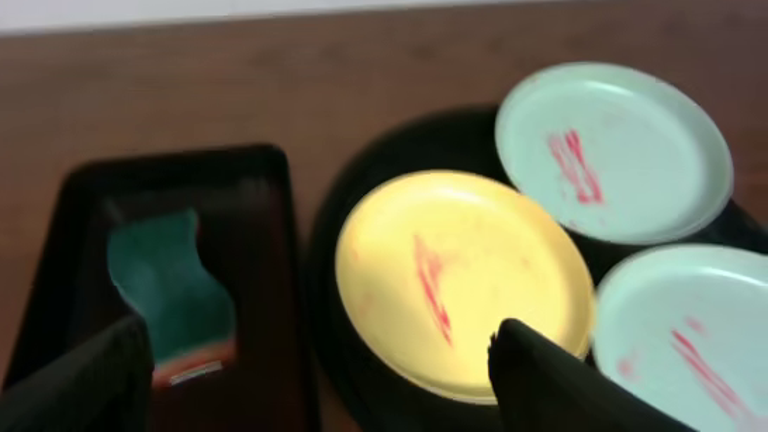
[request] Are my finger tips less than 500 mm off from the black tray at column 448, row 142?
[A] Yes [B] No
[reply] A
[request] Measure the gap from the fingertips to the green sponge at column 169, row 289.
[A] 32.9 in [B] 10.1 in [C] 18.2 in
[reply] B
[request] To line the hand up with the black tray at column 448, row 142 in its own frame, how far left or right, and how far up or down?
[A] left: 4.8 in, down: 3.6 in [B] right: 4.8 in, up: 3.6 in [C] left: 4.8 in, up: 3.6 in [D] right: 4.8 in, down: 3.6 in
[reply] D
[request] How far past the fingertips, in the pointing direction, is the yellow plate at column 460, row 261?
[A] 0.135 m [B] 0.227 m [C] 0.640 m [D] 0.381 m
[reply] B
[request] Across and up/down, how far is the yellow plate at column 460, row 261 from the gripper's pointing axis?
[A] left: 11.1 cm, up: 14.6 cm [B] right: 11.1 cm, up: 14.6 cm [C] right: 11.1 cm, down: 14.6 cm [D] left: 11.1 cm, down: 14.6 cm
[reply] C
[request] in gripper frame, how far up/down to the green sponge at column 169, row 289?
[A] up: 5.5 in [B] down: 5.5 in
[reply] B
